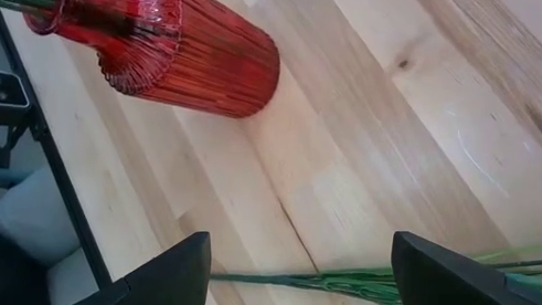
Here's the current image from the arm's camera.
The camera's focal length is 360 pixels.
<question>What side-to-side motion aligns the claw with the red vase at x=184, y=43?</question>
<answer>It comes to 5.1 cm left.</answer>
<question>Camera-to-red vase at x=184, y=43 range?</question>
<answer>Depth: 15.7 cm.</answer>
<question>In the wrist camera, up or down from the end effector centerline, how far is the red vase at x=184, y=43?</question>
<answer>6.0 cm up in the tool frame.</answer>
